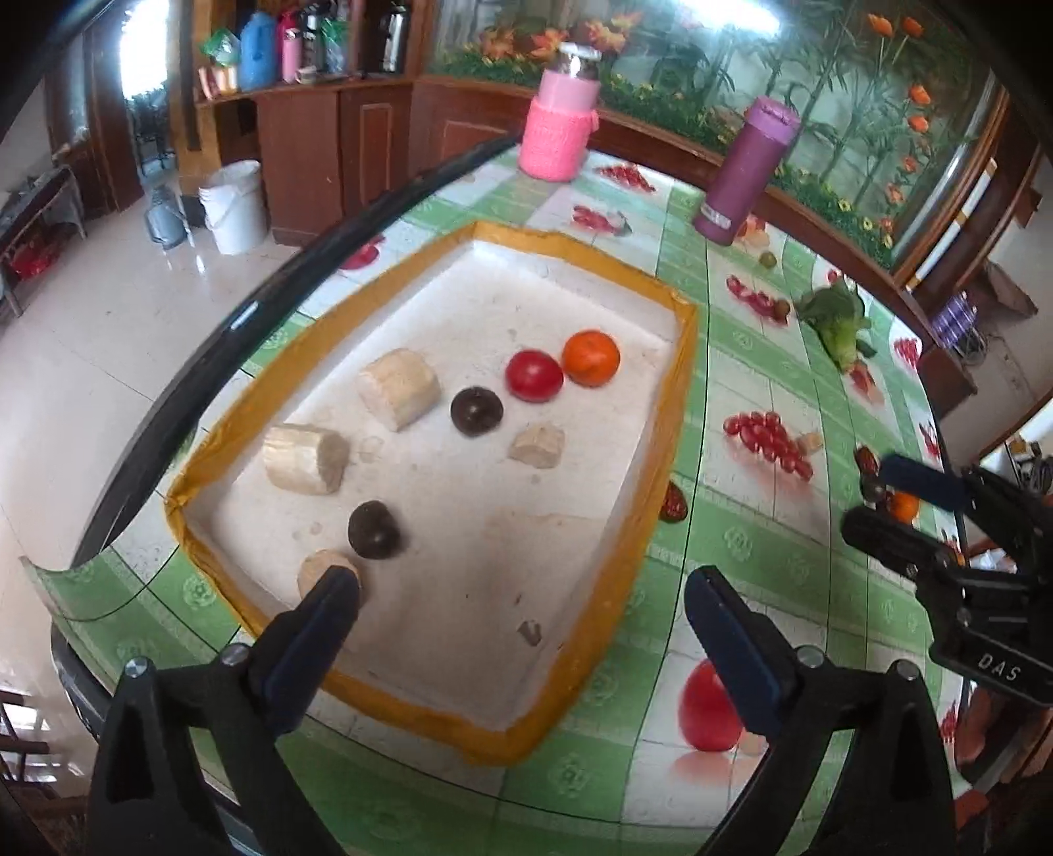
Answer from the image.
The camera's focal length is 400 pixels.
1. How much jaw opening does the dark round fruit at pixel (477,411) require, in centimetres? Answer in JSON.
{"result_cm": 2.7}
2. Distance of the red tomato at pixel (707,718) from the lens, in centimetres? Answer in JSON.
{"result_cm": 16.2}
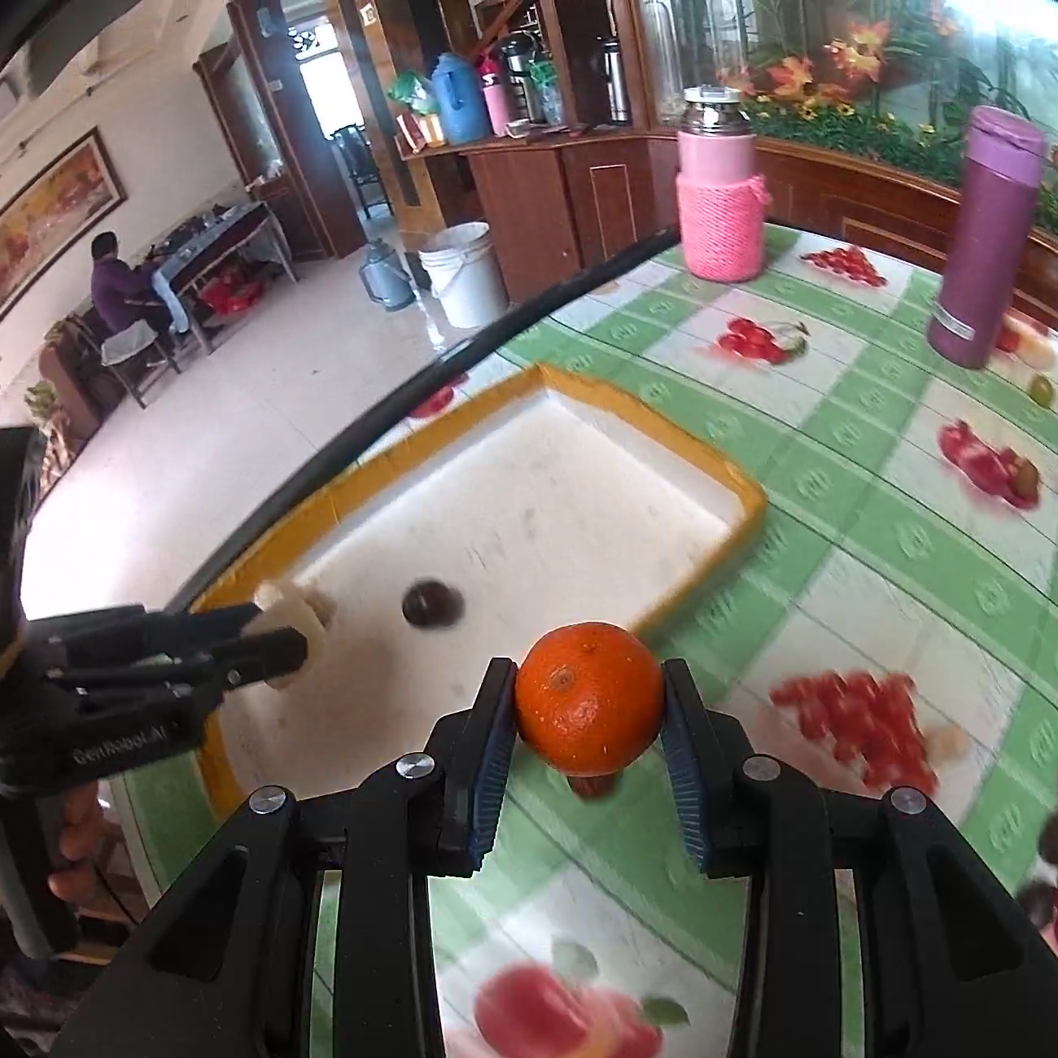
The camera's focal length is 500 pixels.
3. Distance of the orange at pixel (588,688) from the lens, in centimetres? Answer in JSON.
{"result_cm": 9.8}
